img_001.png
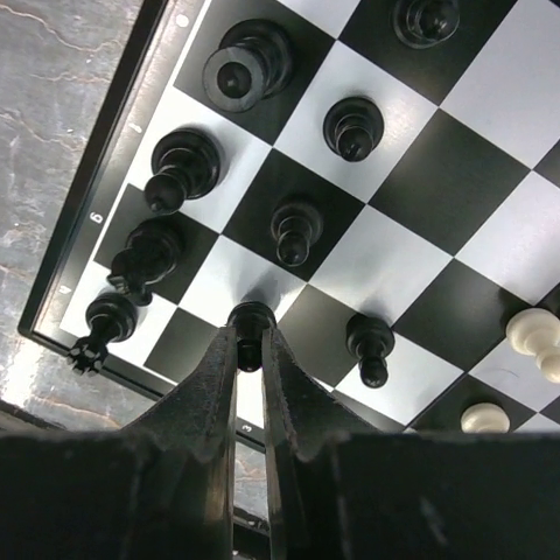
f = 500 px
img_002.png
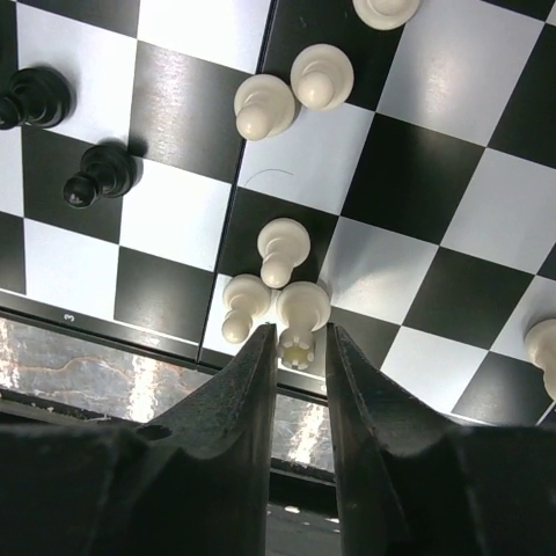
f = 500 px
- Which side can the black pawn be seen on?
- Left.
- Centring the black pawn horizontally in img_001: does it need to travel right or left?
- Left.
